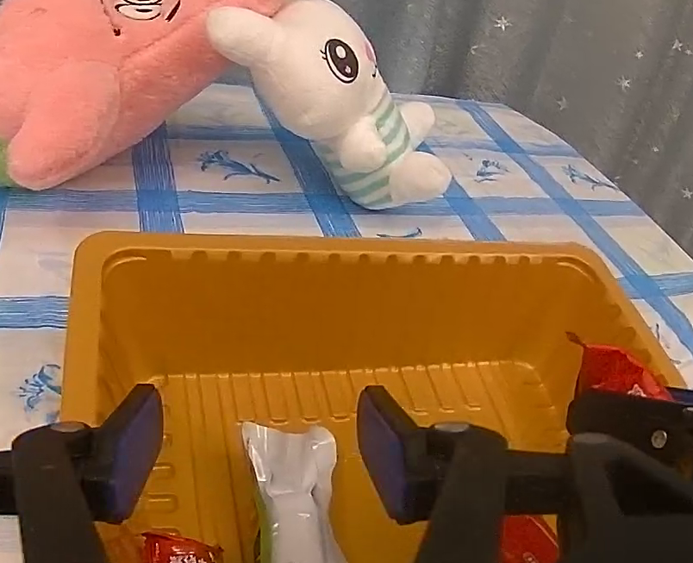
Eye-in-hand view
### Based on this photo, what's the distance between the small red wrapped candy seen at (179, 555) and the pink starfish plush seen at (99, 85) (m)? Number only.
0.264

### the depth at the pink starfish plush seen at (99, 85) (m)? Number only.
0.340

### The spot at (496, 213) to the spot at (621, 128), how far (m)? Number only.
0.472

### At what distance from the camera does the white sealed snack pouch seen at (291, 499) appear (m)? Number only.
0.235

### When you look at this picture and think about how far things are from the camera, which would you say is nearer, the white rabbit plush seen at (339, 94) or the spot at (621, 128)?
white rabbit plush seen at (339, 94)

